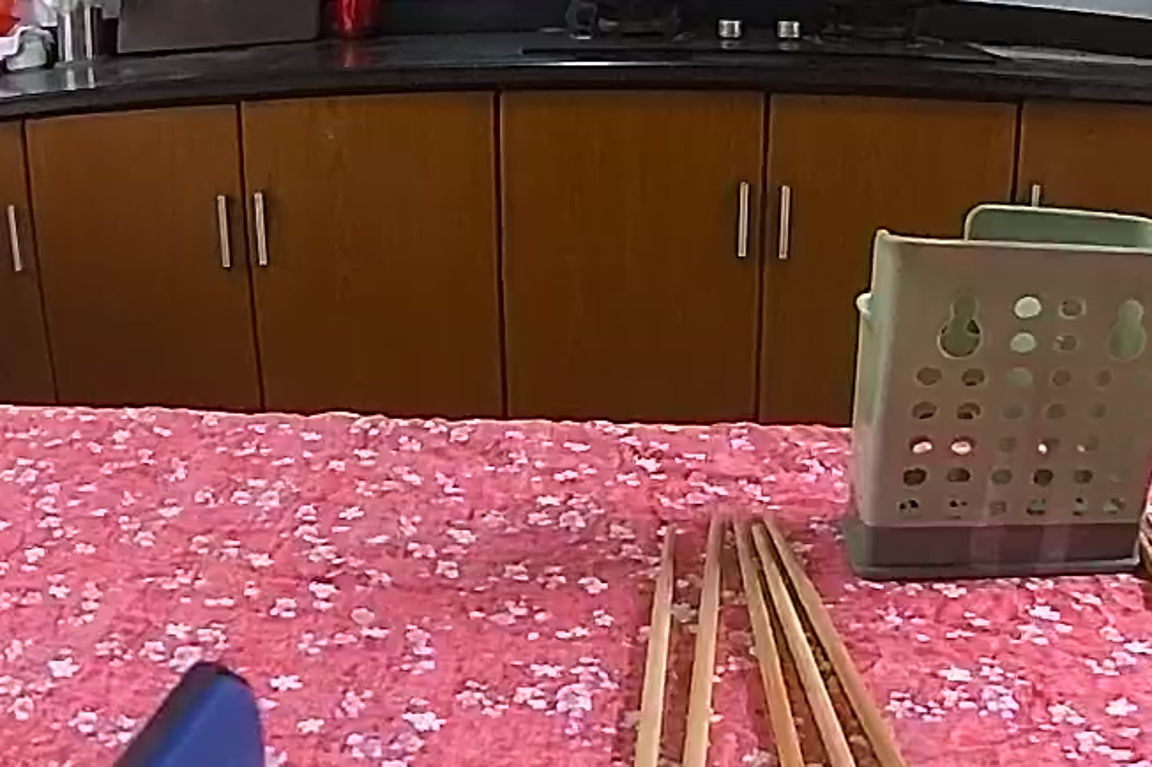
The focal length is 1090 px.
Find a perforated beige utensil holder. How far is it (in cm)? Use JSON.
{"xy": [1020, 356], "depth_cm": 40.4}
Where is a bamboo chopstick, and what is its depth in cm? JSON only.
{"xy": [774, 690], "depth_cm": 35.4}
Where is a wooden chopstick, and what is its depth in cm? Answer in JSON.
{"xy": [873, 721], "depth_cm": 33.6}
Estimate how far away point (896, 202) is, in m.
1.552
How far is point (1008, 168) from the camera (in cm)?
155.1
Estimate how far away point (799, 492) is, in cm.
50.9
